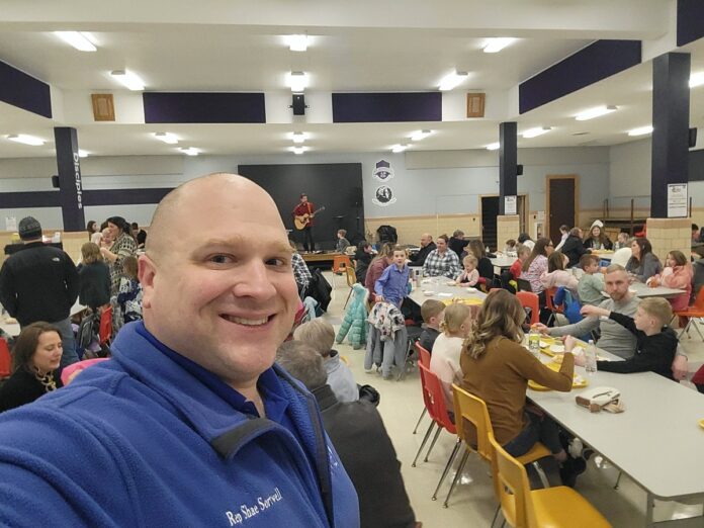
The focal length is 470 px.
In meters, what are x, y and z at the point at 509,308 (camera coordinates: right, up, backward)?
(0.91, -0.25, -2.70)

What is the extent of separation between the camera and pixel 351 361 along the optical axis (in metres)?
5.65

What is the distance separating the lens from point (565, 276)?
5.61 metres

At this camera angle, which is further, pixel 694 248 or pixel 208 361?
pixel 694 248

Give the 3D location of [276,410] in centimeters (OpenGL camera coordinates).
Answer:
(-14, -27, -86)

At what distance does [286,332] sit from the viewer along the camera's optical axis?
2.68 feet

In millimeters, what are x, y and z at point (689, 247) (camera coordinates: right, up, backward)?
(4255, 211, -5895)

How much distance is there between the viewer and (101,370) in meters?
0.65

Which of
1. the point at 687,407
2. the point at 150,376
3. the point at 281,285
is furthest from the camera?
the point at 687,407

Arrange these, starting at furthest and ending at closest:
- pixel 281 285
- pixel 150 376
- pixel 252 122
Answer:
pixel 252 122 → pixel 281 285 → pixel 150 376

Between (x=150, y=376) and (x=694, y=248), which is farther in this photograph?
(x=694, y=248)

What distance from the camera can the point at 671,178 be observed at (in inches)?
222

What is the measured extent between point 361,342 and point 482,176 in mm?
10301

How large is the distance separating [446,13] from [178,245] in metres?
4.80

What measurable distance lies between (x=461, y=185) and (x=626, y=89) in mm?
7670

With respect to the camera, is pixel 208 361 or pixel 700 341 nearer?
pixel 208 361

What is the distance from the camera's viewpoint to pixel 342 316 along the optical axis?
784 centimetres

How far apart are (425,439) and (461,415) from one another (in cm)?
75

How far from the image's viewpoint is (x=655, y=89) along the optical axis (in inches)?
223

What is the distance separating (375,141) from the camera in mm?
11844

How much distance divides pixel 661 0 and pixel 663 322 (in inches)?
160

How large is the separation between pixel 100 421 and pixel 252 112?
8455 mm

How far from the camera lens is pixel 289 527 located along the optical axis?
0.67 metres
